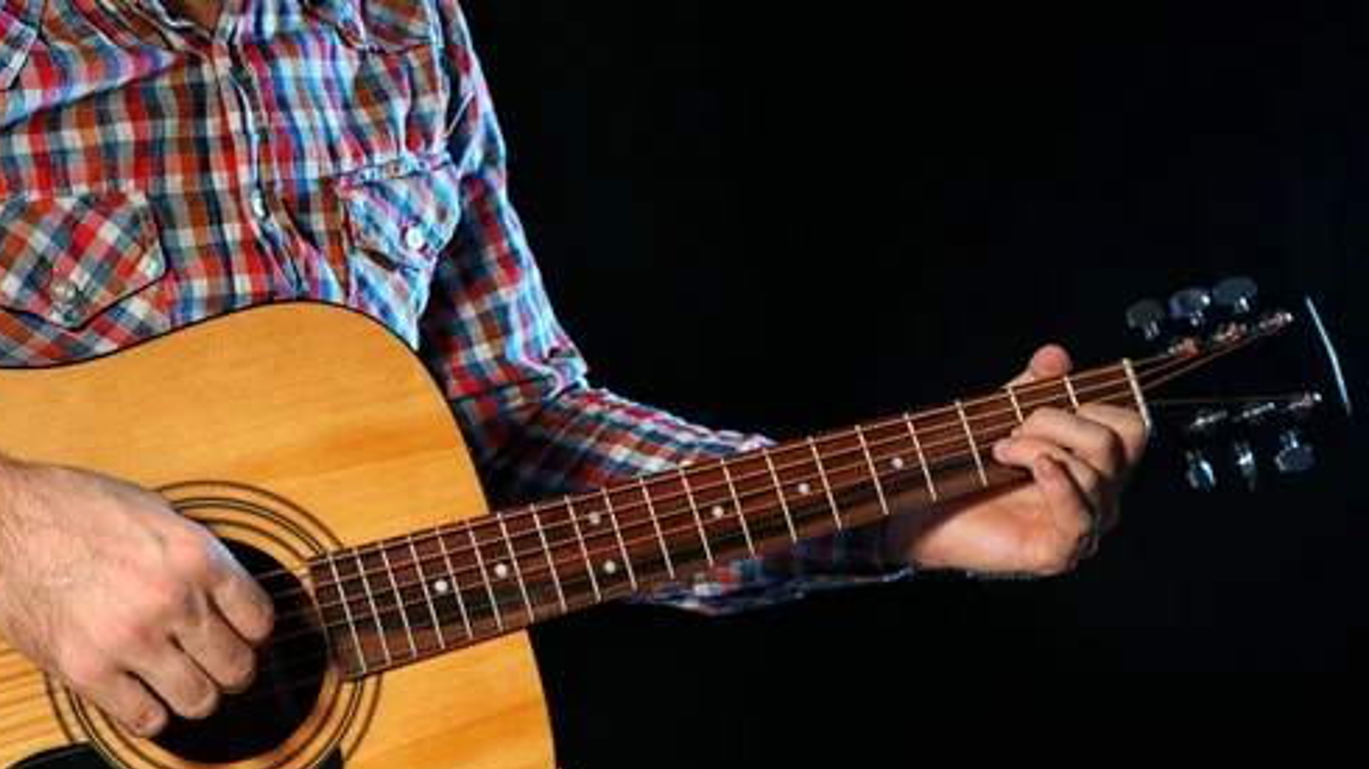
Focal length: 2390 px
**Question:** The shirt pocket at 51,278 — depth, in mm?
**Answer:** 1309 millimeters

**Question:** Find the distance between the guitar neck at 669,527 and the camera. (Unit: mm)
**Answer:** 1254 millimeters

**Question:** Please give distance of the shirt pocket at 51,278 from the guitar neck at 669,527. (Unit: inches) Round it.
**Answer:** 14 inches

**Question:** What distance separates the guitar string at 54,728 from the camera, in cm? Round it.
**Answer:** 117 centimeters

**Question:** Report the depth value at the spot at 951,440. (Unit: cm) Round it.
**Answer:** 129 centimeters

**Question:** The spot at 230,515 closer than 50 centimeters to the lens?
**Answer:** No

